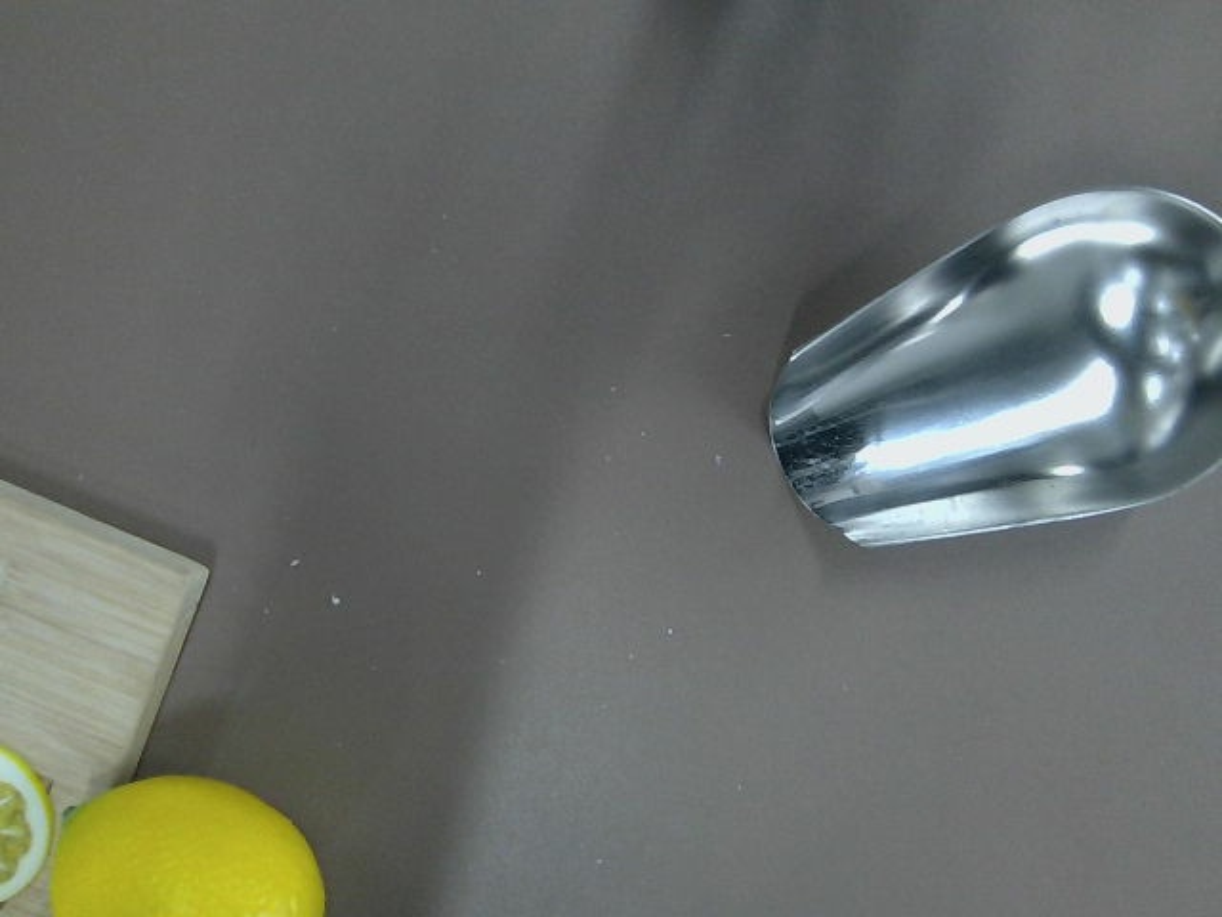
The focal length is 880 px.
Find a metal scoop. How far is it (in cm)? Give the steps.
Position in the image: (1033, 381)
Opposite edges: (982, 235), (1026, 524)
Span in pixels = √((1026 − 982)² + (524 − 235)²) = 292 px
True span ≈ 9.6 cm
Depth = focal length × true span / span in pixels = 880 × 9.6 / 292 = 28.9 cm
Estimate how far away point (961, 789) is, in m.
0.314
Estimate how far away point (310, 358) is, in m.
0.309
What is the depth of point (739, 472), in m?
0.309
